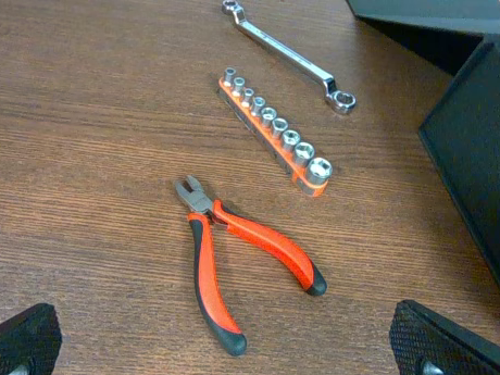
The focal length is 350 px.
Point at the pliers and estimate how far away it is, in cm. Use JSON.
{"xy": [209, 212], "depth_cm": 21.6}
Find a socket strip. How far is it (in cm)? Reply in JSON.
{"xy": [308, 169], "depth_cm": 23.1}
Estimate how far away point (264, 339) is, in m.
0.19
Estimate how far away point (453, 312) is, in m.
0.21
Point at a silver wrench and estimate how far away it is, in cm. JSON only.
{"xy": [339, 99], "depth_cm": 29.0}
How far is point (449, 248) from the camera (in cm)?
23.3
